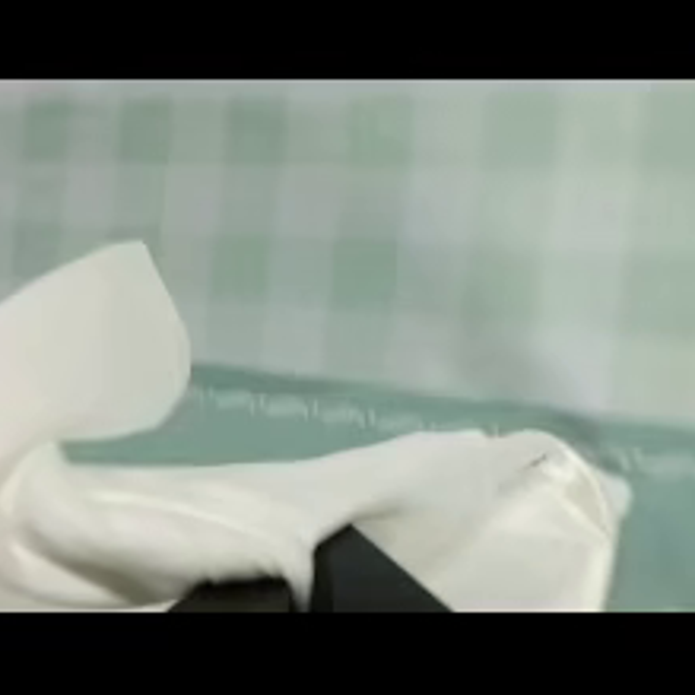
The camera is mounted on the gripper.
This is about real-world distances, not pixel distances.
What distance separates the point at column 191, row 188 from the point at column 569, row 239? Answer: 23.0 cm
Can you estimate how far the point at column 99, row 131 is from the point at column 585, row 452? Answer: 36.6 cm
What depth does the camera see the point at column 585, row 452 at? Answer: 39.3 cm
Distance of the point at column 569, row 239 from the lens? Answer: 39.8 cm
